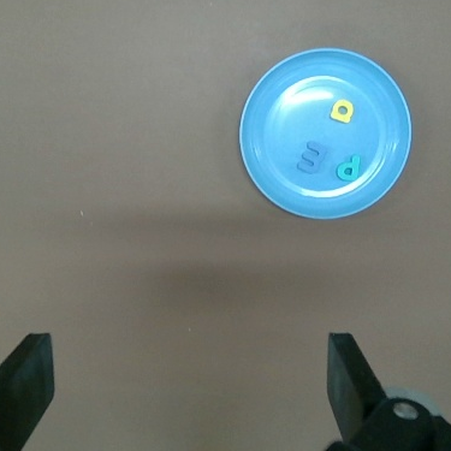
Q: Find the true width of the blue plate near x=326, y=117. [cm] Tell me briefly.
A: To fit around the blue plate near x=326, y=117, the fingers should spread 19.7 centimetres.
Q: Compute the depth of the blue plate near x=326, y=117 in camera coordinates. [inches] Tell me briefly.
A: Relative to the camera, the blue plate near x=326, y=117 sits at a depth of 21.7 inches.
